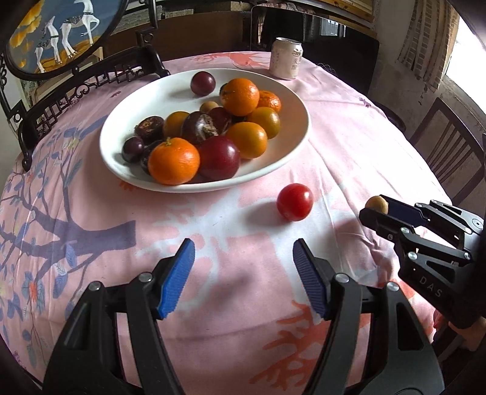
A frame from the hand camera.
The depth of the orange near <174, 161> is 118 millimetres.
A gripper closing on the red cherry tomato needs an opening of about 29 millimetres.
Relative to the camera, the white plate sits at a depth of 249 millimetres.
